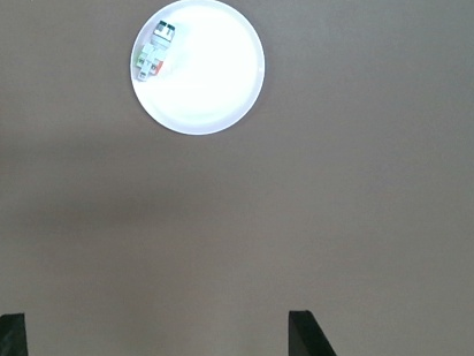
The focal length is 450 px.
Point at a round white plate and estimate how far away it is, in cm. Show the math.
Location: (208, 82)
Edges: (130, 66), (264, 66)
Span in the image = 264 - 130 = 134 px
Physical span ≈ 18.4 cm
Depth = focal length · physical span / span in the image = 450 · 18.4 / 134 = 61.8 cm
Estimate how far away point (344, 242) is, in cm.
66.9
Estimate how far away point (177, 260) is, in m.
0.686
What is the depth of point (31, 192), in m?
0.673
